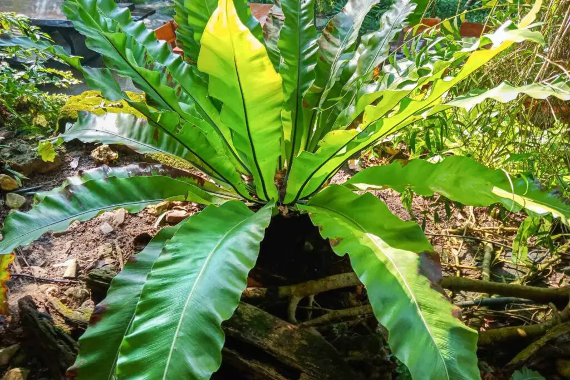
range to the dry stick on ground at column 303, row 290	112.0 cm.
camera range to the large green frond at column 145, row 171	115.0 cm.
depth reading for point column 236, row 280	78.1 cm.
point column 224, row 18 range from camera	79.6 cm.
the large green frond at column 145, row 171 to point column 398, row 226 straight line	61.6 cm.
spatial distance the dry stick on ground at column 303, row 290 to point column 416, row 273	36.8 cm.
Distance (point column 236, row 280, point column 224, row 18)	43.4 cm.
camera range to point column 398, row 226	90.3 cm.
